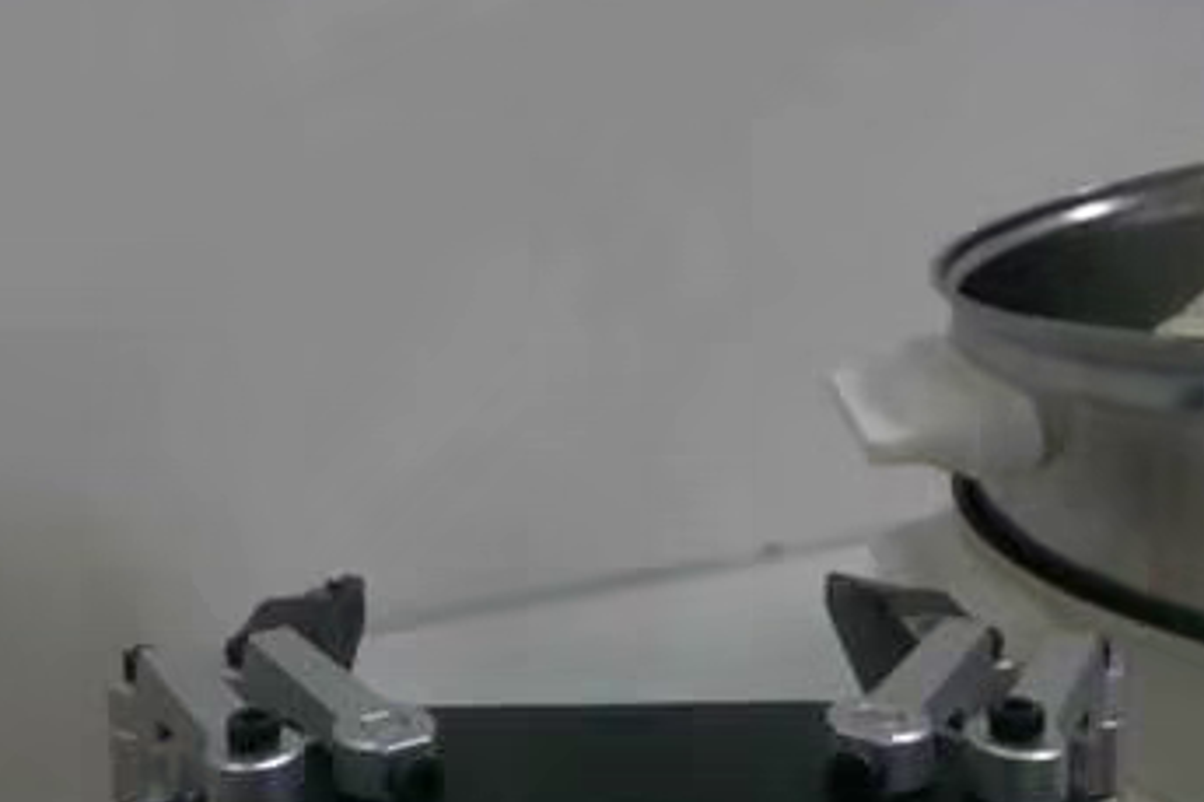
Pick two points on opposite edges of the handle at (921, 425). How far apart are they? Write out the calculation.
Actual span ≈ 4.2 cm
Endpoints: (866, 450), (1011, 386)
Span in the image = sqrt((1011 - 866)^2 + (450 - 386)^2) = 158 px
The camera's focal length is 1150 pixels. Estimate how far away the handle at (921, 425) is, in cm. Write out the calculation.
Depth = focal length * actual span / span in the image = 1150 * 4.2 / 158 = 30.6 cm
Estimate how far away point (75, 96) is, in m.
0.66
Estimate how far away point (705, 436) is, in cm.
69.7
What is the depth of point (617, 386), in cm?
69.2
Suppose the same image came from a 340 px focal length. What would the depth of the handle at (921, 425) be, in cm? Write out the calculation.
Depth = focal length * actual span / span in the image = 340 * 4.2 / 158 = 9.0 cm
